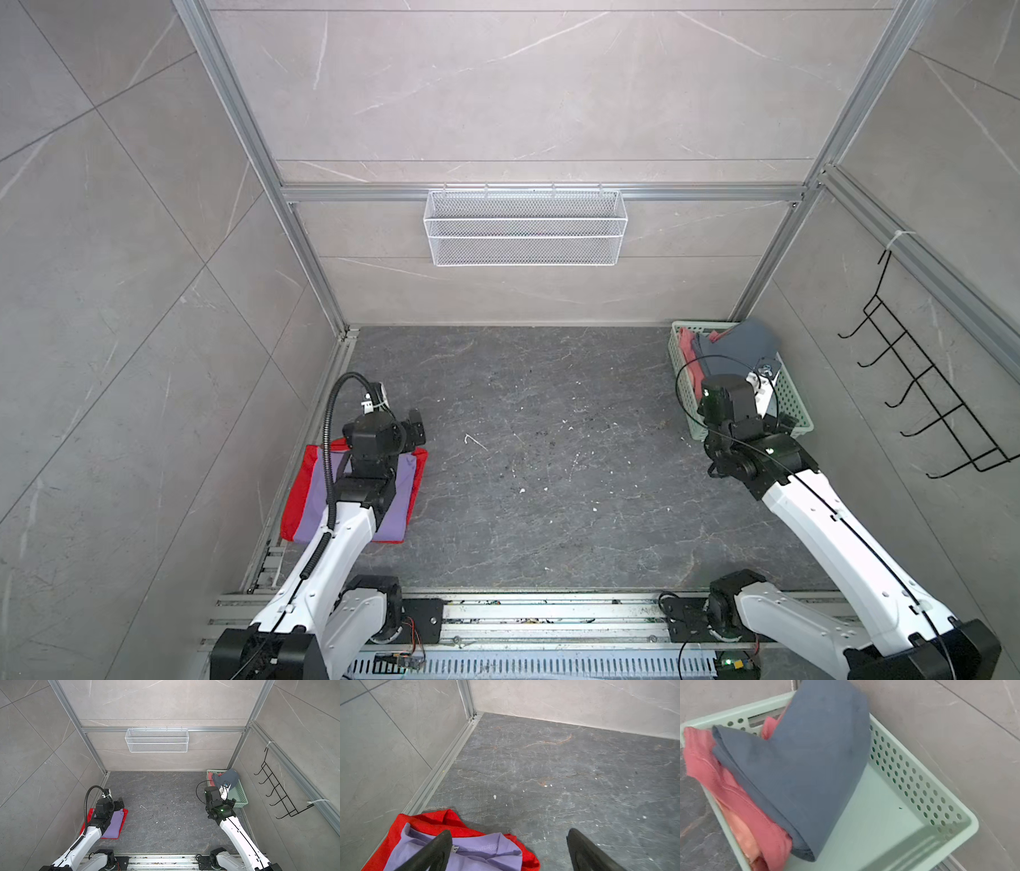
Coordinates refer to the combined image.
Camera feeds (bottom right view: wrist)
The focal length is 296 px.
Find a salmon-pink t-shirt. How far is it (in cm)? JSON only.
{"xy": [742, 805], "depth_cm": 32.8}
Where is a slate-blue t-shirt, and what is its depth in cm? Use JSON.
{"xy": [802, 764], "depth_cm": 34.8}
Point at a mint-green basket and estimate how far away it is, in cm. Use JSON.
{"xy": [969, 826], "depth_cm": 35.5}
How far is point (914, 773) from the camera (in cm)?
42.3
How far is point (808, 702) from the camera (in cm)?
42.1
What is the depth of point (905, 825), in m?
0.443
